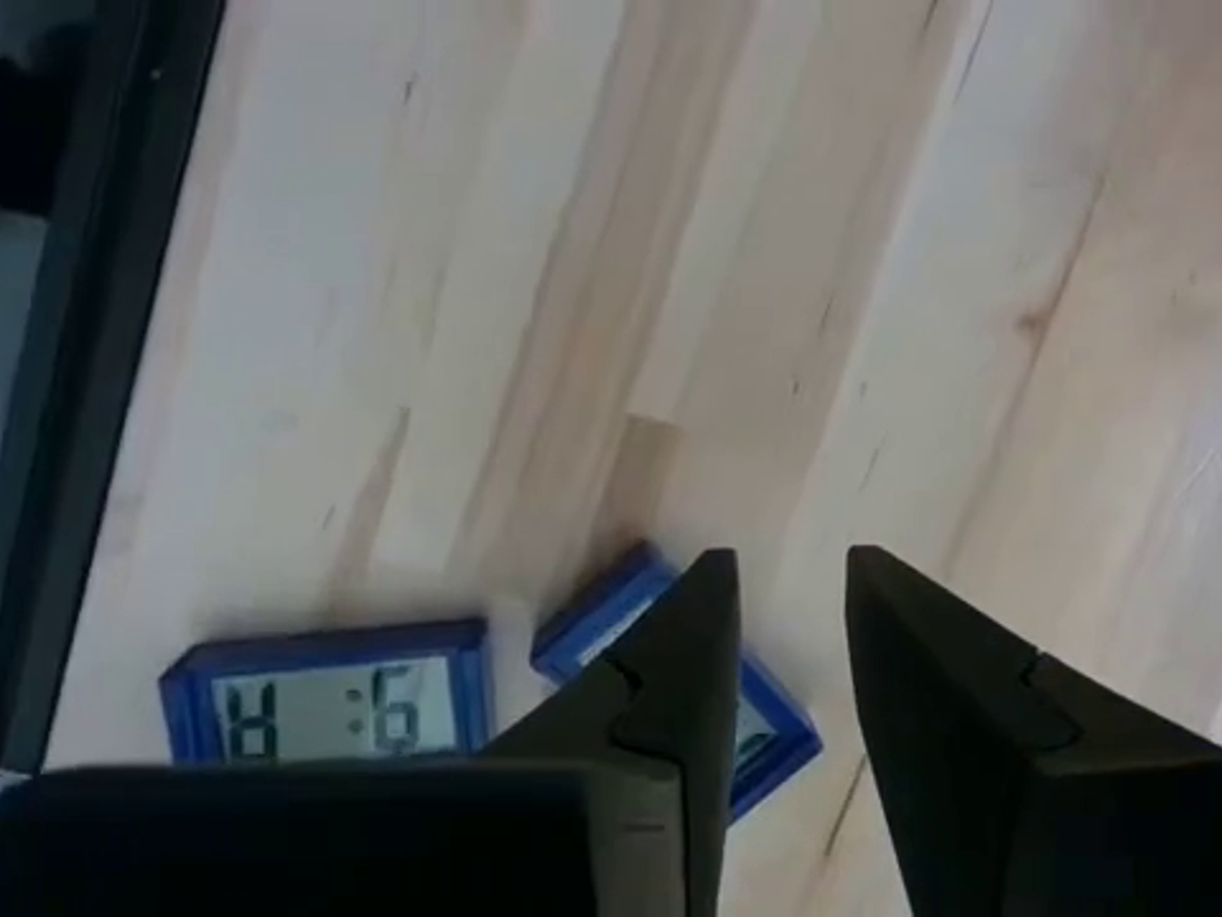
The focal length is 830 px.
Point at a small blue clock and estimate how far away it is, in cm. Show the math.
Position in the image: (375, 691)
Edge pixels: (165, 712), (490, 684)
Size in the image = sqrt((490 - 165)^2 + (712 - 684)^2) = 326 px
Real size ≈ 6.4 cm
Distance from the camera = focal length * real size / size in the image = 830 * 6.4 / 326 = 16.3 cm
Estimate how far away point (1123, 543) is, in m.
0.214
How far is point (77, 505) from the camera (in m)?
0.172
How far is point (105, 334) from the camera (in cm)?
16.7
